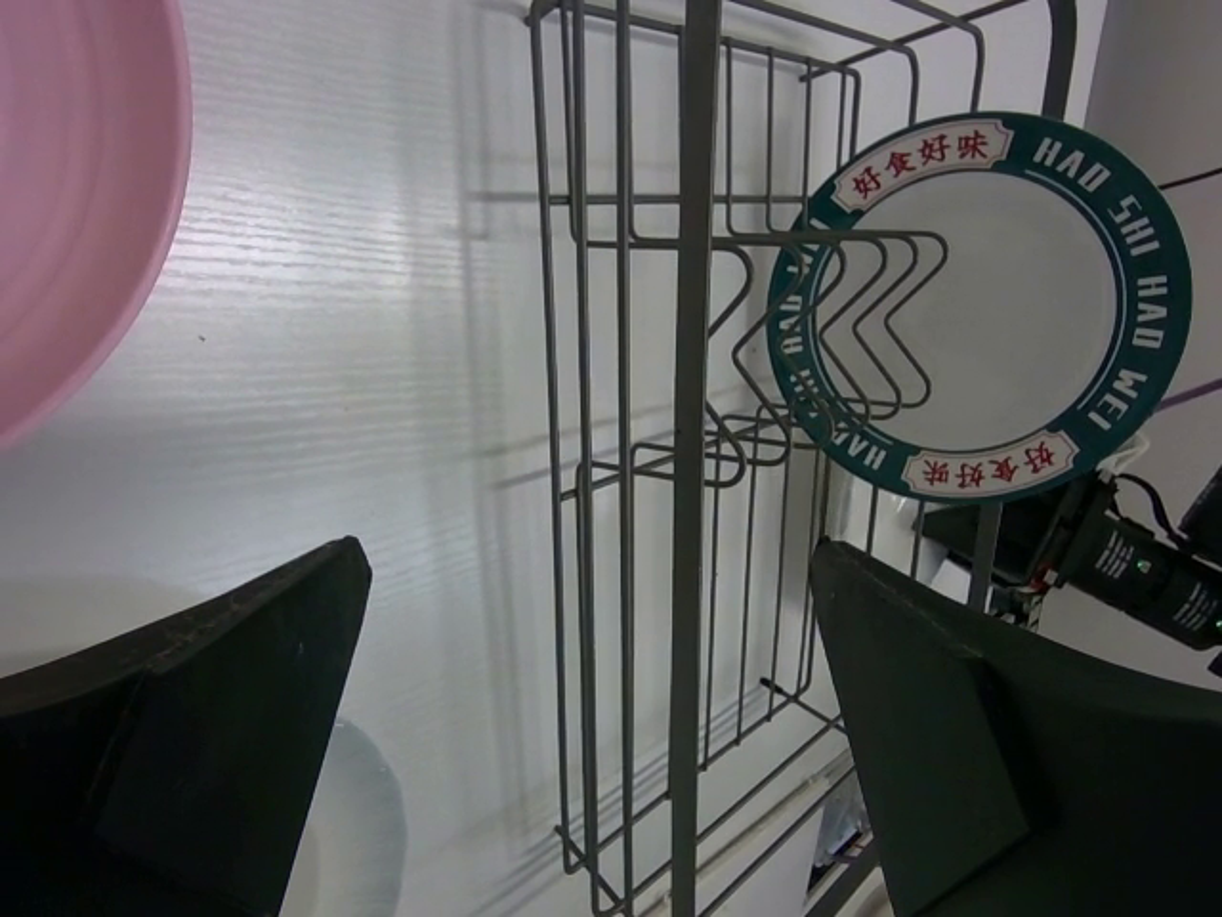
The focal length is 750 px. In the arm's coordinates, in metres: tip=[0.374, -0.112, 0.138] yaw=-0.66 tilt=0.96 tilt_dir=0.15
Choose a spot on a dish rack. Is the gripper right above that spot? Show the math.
Dish rack: pixel (745, 667)
Where the gripper would land: (310, 450)
Gap right in the picture ≈ 0.255 m
Gap up in the picture ≈ -0.180 m
Picture right, in the arm's axes = (cos(yaw), sin(yaw)) = (cos(-0.66), sin(-0.66)) = (0.790, -0.613)
Picture up, in the arm's axes = (-sin(yaw), cos(yaw)) = (0.613, 0.790)
Move = gap right × picture right + gap up × picture up = 0.255 × (0.790, -0.613) + (-0.180) × (0.613, 0.790) = (0.091, -0.299) m
Goal = tip + move = (0.374, -0.112) + (0.091, -0.299) = (0.465, -0.411) m
Length of the move = √(0.091² + (-0.299)²) = 0.313 m
Lined up (within 0.02 m)? 0.313 ≥ 0.02, so no
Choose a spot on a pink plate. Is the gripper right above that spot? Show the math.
Pink plate: pixel (96, 77)
Where the gripper would land: (310, 450)
Gap right in the picture ≈ -0.046 m
Gap up in the picture ≈ 0.101 m
Picture right, in the arm's axes = (cos(yaw), sin(yaw)) = (cos(-0.66), sin(-0.66)) = (0.790, -0.613)
Picture up, in the arm's axes = (-sin(yaw), cos(yaw)) = (0.613, 0.790)
Move = gap right × picture right + gap up × picture up = -0.046 × (0.790, -0.613) + 0.101 × (0.613, 0.790) = (0.026, 0.108) m
Goal = tip + move = (0.374, -0.112) + (0.026, 0.108) = (0.400, -0.004) m
Length of the move = √(0.026² + 0.108²) = 0.111 m
Lined up (within 0.02 m)? 0.111 ≥ 0.02, so no
